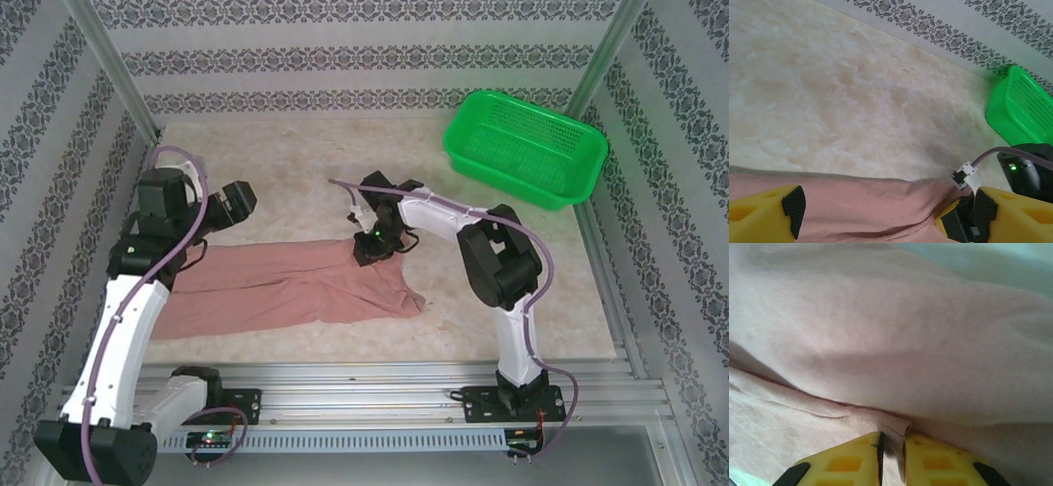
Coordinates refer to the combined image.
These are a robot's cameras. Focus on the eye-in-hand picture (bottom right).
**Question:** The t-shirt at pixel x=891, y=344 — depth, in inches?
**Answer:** 2.8 in

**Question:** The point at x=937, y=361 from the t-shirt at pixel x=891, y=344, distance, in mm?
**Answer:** 17 mm

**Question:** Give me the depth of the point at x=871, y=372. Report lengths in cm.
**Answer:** 7.7 cm

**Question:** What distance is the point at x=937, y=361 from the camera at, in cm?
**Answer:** 6.8 cm

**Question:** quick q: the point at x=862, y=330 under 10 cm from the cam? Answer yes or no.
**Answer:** Yes

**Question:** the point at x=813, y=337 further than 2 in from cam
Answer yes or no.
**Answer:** Yes

